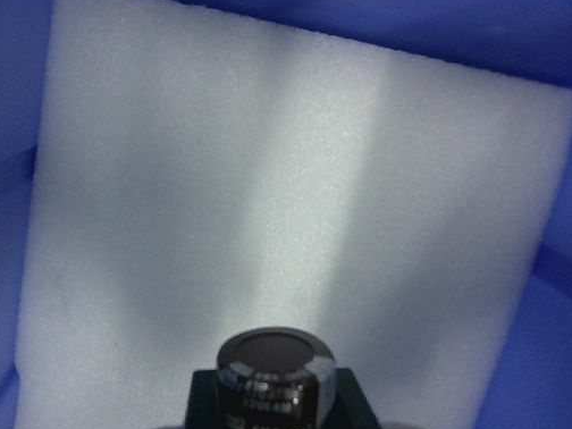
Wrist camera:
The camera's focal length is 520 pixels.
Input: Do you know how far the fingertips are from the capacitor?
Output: The capacitor is 3.5 cm away.
